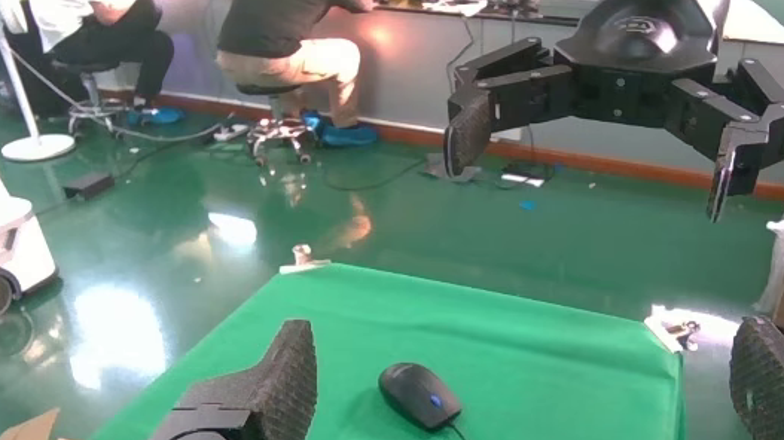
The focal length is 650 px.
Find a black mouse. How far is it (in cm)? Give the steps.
Position in the image: (421, 394)
Edge pixels: (390, 367), (449, 426)
Span in the image = √((449 - 390)² + (426 - 367)²) = 83 px
Actual span ≈ 9.8 cm
Depth = focal length × actual span / span in the image = 650 × 9.8 / 83 = 76.7 cm
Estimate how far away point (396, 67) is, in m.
3.24
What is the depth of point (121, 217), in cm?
268.7
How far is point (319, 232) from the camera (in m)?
2.62
